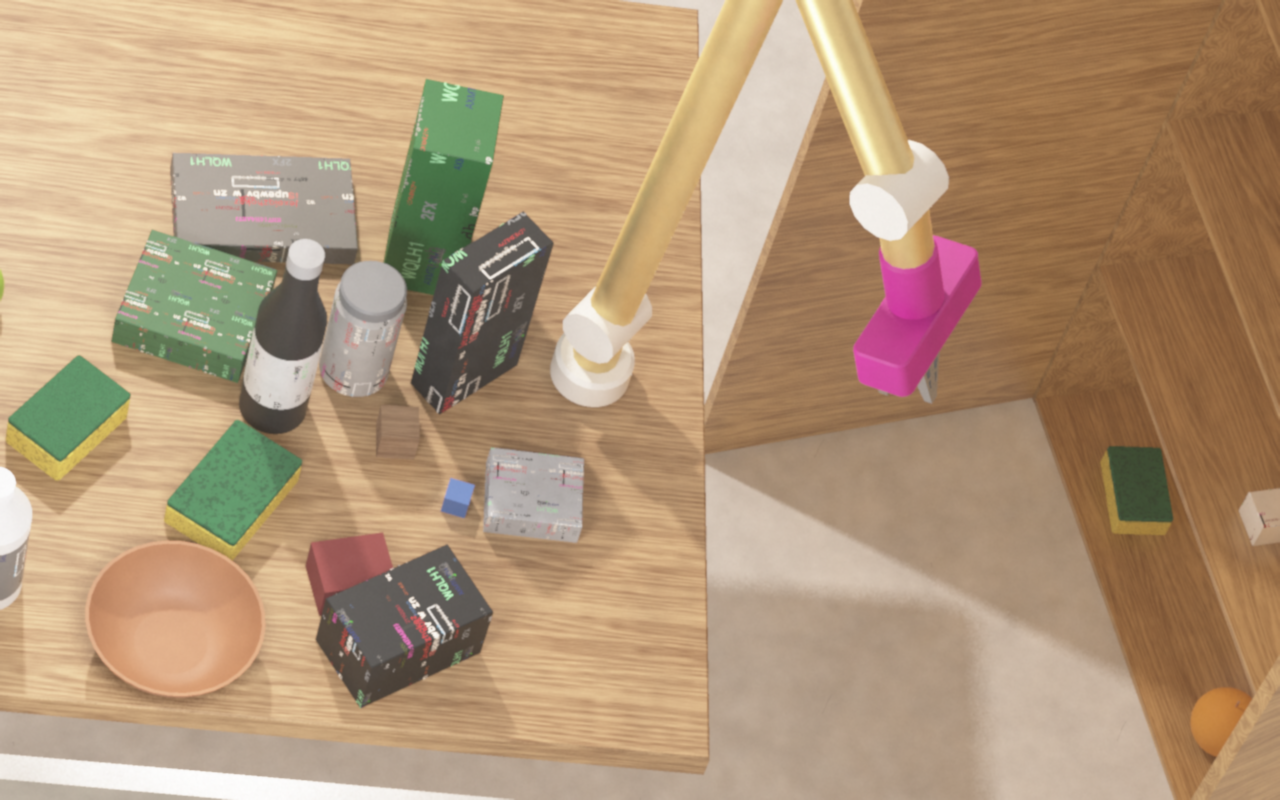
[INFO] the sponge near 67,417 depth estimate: 3.79 m
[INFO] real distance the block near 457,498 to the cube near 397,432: 0.08 m
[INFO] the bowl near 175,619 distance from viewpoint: 3.74 m
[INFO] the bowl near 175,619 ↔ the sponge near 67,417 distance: 0.20 m
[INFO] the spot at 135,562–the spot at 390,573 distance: 0.21 m
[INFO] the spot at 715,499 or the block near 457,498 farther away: the spot at 715,499
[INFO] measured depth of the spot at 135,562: 3.72 m
